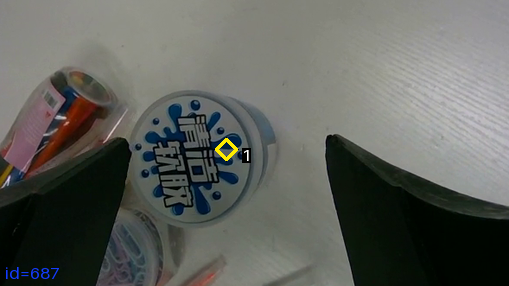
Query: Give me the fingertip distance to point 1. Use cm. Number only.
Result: 0.5
